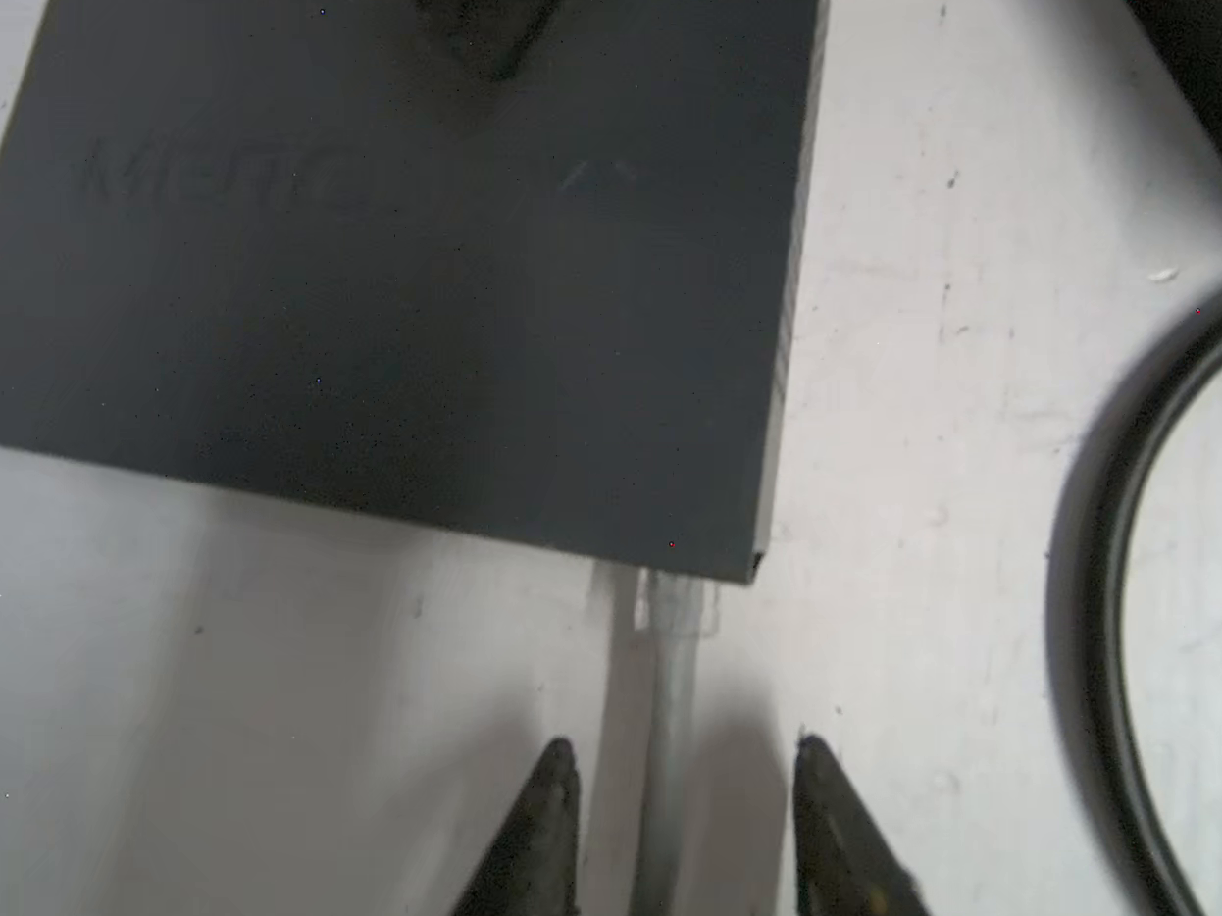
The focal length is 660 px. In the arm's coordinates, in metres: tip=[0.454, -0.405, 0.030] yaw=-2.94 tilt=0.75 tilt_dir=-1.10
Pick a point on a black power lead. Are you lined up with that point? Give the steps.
Black power lead: pixel (1104, 486)
Going straight down, the gripper lands at: (688, 753)
Error right in the image ≈ 0.065 m
Error up in the image ≈ 0.037 m
Image right, in the arm's axes = (cos(yaw), sin(yaw)) = (cos(-2.94), sin(-2.94)) = (-0.980, -0.200)
Image up, in the arm's axes = (-sin(yaw), cos(yaw)) = (0.200, -0.980)
Move = error right × image right + error up × image up = 0.065 × (-0.980, -0.200) + 0.037 × (0.200, -0.980) = (-0.056, -0.049) m
Target = tip + move = (0.454, -0.405) + (-0.056, -0.049) = (0.398, -0.454) m
Distance to move = √((-0.056)² + (-0.049)²) = 0.074 m
Lined up (within 0.02 m)? 0.074 ≥ 0.02, so no
